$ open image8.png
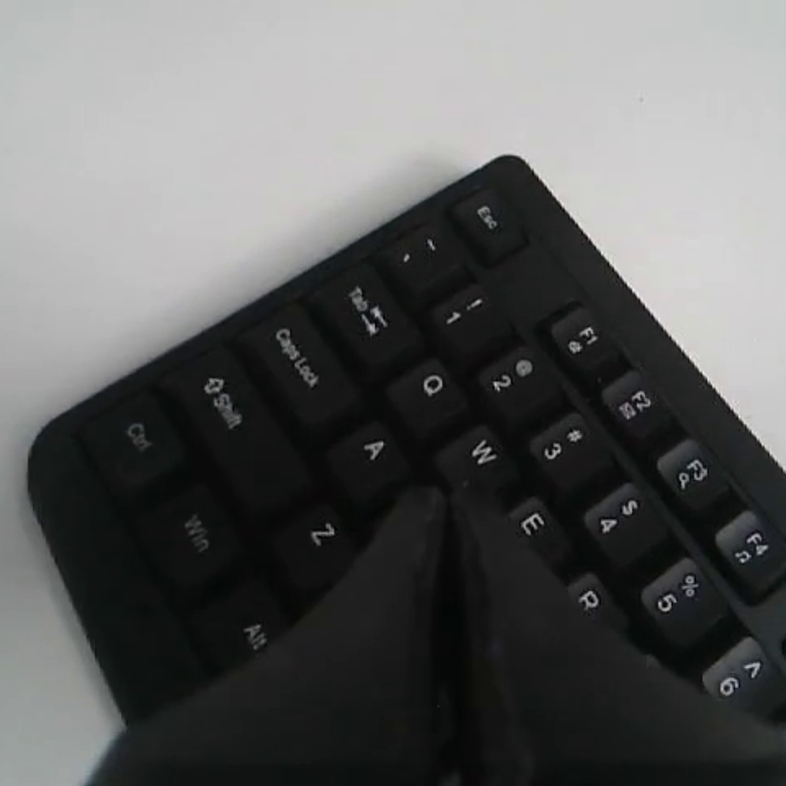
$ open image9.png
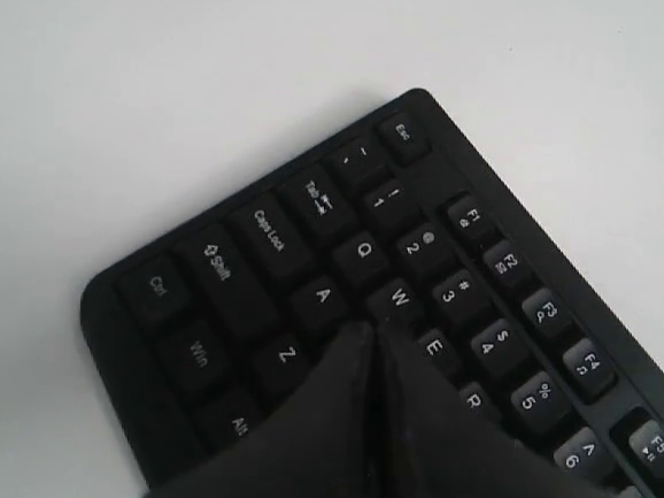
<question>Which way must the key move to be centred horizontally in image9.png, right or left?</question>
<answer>Left.</answer>
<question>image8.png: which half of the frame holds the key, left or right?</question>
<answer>Right.</answer>
